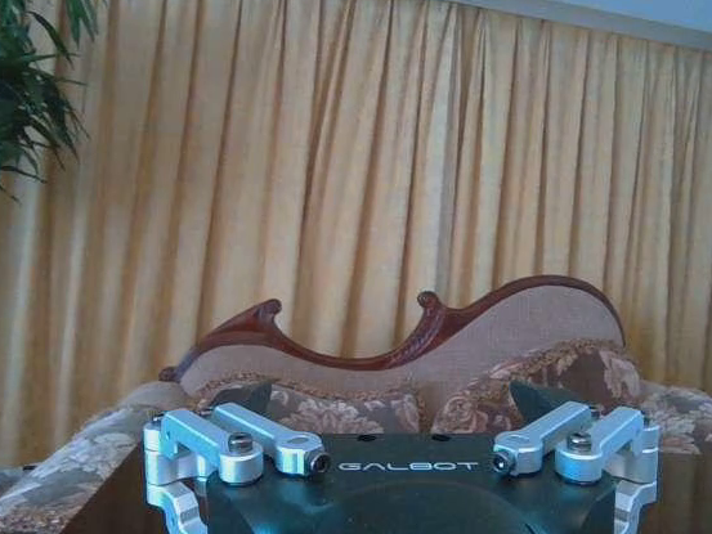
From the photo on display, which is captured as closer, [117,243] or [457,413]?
[457,413]

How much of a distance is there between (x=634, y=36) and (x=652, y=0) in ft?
1.649

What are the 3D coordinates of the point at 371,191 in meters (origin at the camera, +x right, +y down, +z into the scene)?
(0.073, -0.353, 2.362)

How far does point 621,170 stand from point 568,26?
77.4 cm

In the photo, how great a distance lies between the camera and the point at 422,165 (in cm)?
237.7

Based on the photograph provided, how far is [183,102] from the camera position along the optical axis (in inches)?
88.04

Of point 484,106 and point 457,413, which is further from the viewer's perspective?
point 484,106

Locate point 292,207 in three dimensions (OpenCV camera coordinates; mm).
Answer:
(-280, -264, 2277)

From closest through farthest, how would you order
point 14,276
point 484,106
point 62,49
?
point 62,49 → point 14,276 → point 484,106

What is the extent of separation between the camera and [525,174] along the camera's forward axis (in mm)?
2499

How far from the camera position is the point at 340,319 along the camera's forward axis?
232.3cm

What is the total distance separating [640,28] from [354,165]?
1.595 metres

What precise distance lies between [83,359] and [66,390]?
138 millimetres

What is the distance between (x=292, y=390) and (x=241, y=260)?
906 millimetres

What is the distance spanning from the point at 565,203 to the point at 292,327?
58.13 inches

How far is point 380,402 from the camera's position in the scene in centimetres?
159.4

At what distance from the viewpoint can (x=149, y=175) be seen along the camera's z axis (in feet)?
7.264

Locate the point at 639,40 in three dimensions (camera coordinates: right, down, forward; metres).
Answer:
(1.466, -1.173, 2.588)

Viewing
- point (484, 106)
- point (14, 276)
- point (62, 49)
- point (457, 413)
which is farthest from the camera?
point (484, 106)

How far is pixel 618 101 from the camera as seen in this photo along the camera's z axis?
2563 millimetres

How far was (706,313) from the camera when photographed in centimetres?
261.6

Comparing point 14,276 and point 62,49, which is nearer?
point 62,49

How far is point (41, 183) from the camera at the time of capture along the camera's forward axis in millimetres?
2134
